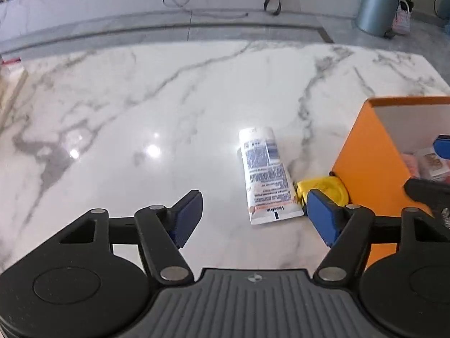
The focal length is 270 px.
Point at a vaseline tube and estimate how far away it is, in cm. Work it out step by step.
Pixel: (266, 177)
Edges: (258, 127), (277, 221)
Size in pixels = sqrt((277 - 258)**2 + (221 - 127)**2) = 96 px
Real size ~ 11.0 cm
Distance = focal length * real size / size in pixels = 270 * 11.0 / 96 = 30.9 cm
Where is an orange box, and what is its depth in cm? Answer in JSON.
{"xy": [372, 157], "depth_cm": 23.2}
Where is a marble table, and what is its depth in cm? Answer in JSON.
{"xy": [127, 114], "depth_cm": 35.6}
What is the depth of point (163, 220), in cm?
10.0
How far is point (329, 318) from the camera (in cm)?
4.2
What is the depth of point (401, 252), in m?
0.06
